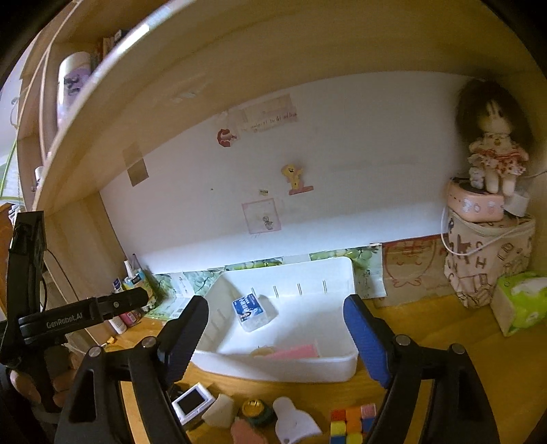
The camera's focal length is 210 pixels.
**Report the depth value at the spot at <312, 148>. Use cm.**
35.4 centimeters

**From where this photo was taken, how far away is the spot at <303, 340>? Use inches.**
14.3 inches

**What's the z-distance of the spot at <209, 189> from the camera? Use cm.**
43.7 centimeters

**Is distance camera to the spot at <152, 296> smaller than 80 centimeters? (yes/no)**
Yes

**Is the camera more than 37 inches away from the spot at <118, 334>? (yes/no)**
No

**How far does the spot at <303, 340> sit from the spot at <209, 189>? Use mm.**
367 millimeters

